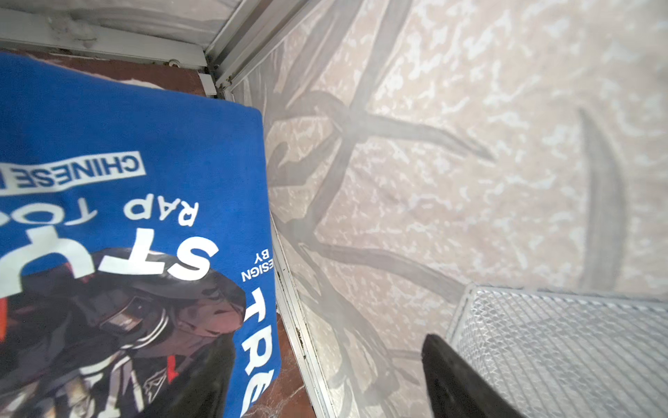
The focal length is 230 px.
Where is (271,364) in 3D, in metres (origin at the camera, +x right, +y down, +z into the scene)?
(-0.046, 0.122, 0.198)

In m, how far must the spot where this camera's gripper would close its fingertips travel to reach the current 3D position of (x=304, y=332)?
0.267

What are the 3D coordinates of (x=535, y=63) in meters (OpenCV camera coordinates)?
(0.129, -0.084, 0.144)

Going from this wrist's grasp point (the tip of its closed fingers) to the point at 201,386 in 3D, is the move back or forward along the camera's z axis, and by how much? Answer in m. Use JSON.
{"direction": "back", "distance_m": 0.024}

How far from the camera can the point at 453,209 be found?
7.80 inches

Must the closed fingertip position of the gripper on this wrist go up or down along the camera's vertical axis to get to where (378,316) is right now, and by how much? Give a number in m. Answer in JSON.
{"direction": "down", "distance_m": 0.070}

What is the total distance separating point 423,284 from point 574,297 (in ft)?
0.346

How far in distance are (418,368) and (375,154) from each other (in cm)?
23.1

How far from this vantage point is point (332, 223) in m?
0.287

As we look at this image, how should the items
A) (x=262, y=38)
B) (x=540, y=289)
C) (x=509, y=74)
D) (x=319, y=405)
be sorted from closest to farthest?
(x=509, y=74), (x=540, y=289), (x=262, y=38), (x=319, y=405)

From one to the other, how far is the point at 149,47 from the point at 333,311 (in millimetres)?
351

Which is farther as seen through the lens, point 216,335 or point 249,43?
point 249,43

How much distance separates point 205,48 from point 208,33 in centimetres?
2.7

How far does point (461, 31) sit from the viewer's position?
16.0cm

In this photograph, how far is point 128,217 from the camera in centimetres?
12.5

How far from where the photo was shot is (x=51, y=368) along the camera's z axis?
0.108 m

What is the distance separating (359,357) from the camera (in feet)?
1.070

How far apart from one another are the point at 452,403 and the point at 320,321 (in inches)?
11.91

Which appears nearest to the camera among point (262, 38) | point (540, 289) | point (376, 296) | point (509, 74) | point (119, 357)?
point (119, 357)

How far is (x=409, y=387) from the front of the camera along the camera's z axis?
0.940 feet

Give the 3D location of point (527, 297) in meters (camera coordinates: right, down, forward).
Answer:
(0.155, 0.063, 0.180)

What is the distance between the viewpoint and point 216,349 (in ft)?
0.269

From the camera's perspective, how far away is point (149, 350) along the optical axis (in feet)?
0.451

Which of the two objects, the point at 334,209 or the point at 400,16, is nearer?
the point at 400,16

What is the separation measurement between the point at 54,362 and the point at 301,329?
26.4 centimetres

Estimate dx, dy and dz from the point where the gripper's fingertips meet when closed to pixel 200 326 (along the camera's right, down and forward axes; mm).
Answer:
(-84, 24, 66)

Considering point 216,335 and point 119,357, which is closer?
point 119,357
